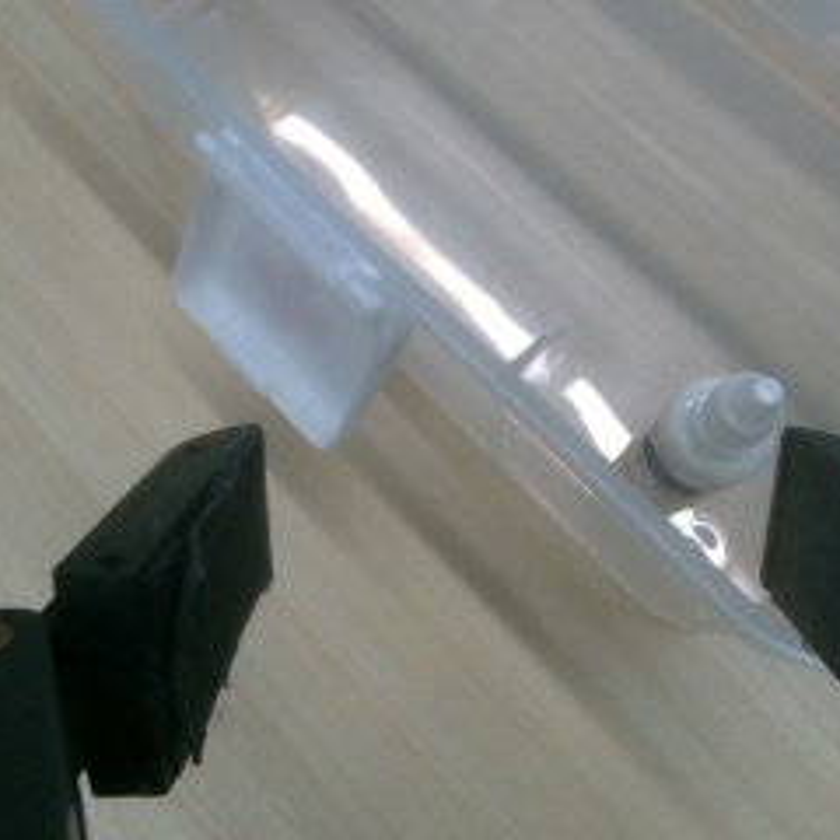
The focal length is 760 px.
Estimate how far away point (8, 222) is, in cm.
28.2
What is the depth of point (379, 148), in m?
0.287
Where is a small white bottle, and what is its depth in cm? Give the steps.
Location: (708, 446)
Endpoints: (672, 399), (748, 475)
Size in pixels = sqrt((748 - 672)^2 + (475 - 399)^2) = 107 px
True size ≈ 2.8 cm
Distance from the camera = focal length * true size / size in pixels = 760 * 2.8 / 107 = 19.9 cm
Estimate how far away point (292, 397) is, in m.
0.208
